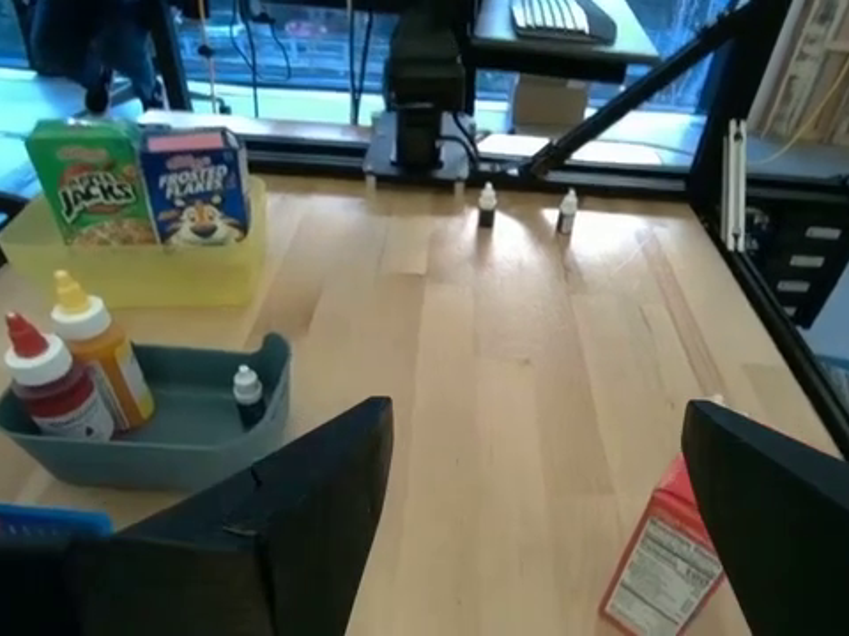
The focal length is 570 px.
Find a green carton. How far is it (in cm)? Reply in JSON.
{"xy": [82, 149], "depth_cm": 46.2}
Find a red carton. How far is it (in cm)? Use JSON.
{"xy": [667, 575], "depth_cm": 27.1}
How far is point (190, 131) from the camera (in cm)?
46.3
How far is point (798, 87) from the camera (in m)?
3.237
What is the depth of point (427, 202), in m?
0.680
